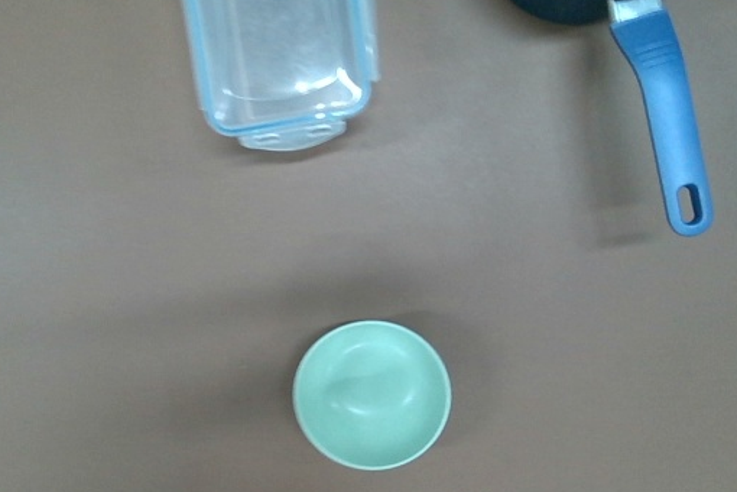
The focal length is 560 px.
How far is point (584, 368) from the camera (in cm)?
51.3
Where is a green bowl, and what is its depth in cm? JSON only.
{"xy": [370, 388], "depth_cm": 52.6}
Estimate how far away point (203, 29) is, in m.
0.429
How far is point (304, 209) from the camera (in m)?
0.511
